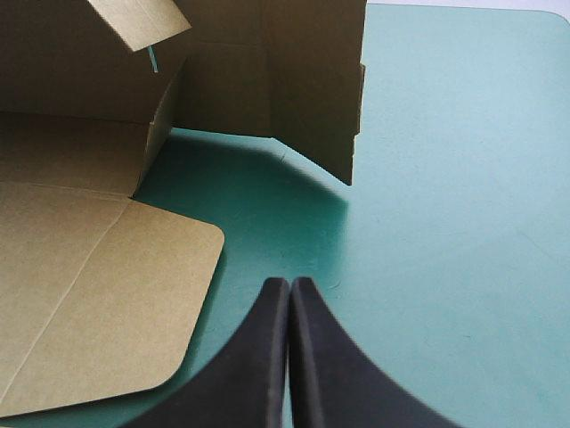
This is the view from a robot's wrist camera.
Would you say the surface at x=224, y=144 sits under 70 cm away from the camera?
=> Yes.
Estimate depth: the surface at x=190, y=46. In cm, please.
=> Approximately 35.8 cm.
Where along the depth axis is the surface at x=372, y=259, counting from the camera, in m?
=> The depth is 0.327 m.
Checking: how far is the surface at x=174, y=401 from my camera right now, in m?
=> Close to 0.065 m.
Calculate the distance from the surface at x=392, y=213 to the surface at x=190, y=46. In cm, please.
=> Just about 21.3 cm.
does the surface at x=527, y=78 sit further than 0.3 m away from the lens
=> Yes.
